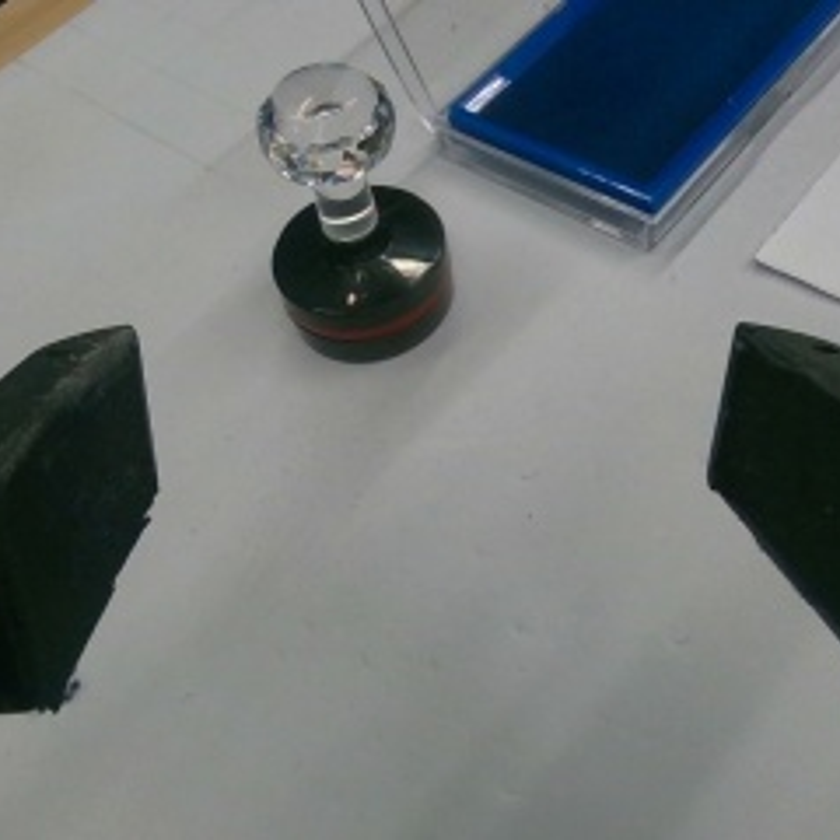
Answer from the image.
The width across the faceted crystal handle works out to 30 millimeters.
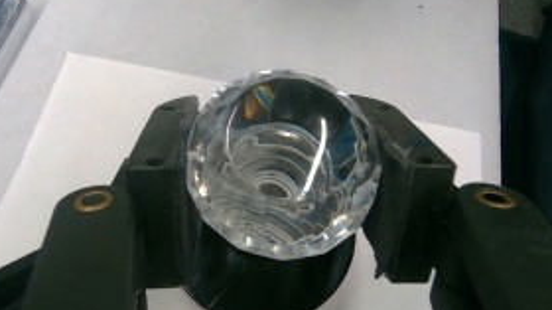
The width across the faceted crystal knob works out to 38 millimeters.
